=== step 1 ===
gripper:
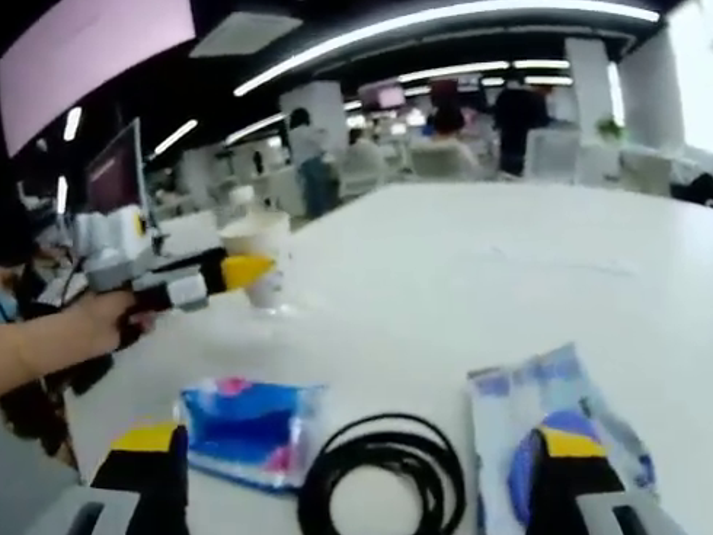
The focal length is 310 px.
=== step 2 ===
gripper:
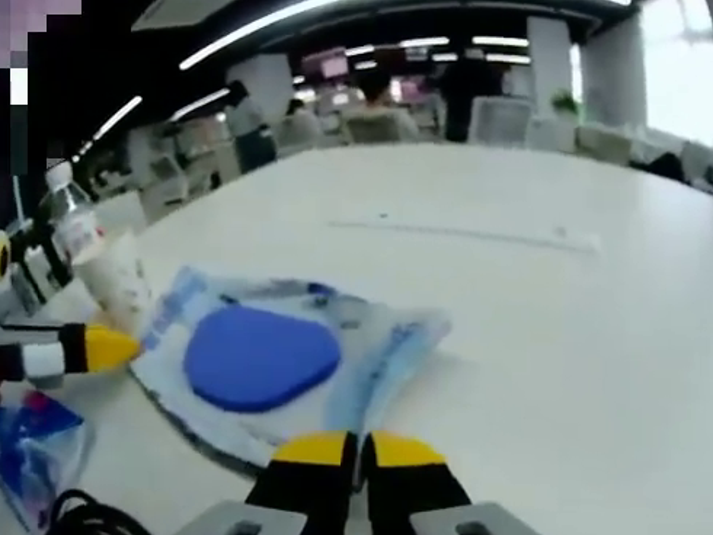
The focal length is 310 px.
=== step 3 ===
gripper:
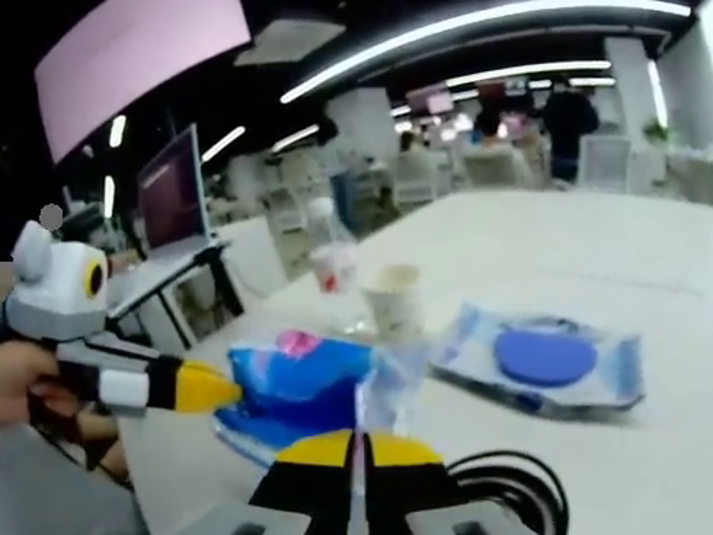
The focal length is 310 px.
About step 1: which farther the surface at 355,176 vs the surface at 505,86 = surface at 355,176
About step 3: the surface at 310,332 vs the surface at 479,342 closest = surface at 479,342
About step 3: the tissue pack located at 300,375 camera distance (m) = 0.18
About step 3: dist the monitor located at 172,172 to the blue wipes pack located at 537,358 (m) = 0.71
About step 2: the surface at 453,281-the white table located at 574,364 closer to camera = white table located at 574,364
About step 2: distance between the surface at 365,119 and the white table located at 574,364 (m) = 2.19
